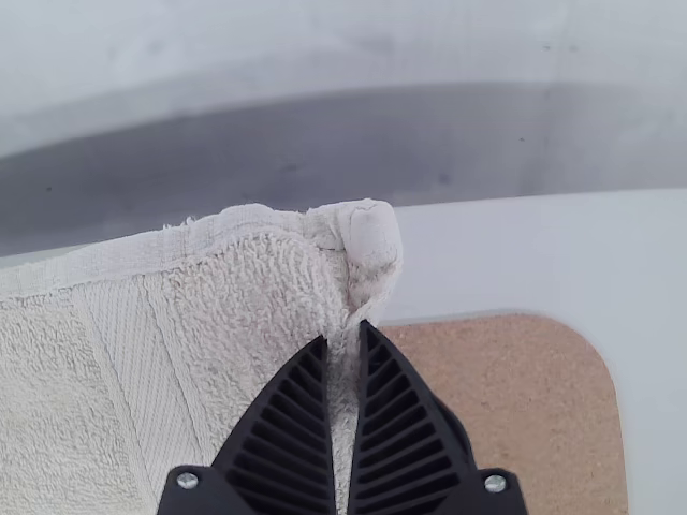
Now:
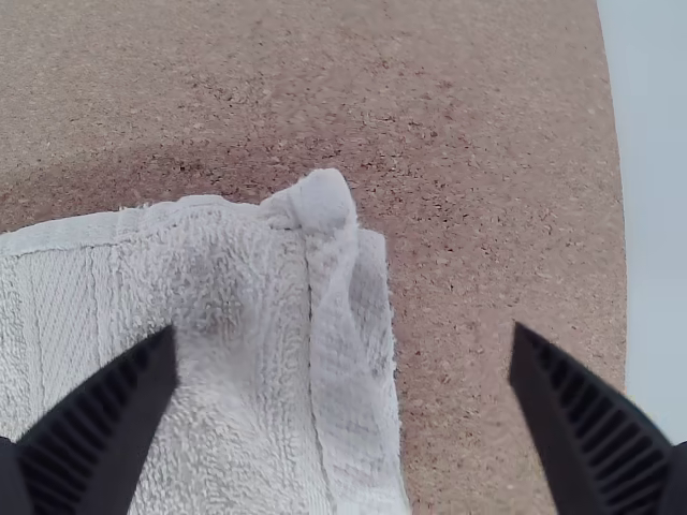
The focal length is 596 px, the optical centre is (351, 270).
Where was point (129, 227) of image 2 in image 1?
moved
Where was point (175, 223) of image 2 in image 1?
moved
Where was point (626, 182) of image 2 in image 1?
out of view
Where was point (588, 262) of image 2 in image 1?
out of view
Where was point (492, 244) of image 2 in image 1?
out of view
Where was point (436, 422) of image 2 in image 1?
out of view
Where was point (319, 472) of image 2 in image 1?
out of view
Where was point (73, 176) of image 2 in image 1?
out of view
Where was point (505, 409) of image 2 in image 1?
out of view
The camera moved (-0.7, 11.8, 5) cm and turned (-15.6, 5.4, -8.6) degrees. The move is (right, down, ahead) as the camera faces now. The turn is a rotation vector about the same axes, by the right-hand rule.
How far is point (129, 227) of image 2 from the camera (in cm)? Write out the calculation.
In image 1: it moved, so can't triangulate
Depth by eye: about 12.9 cm
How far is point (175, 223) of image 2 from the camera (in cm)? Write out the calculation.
In image 1: it moved, so can't triangulate
Depth by eye: about 13.0 cm
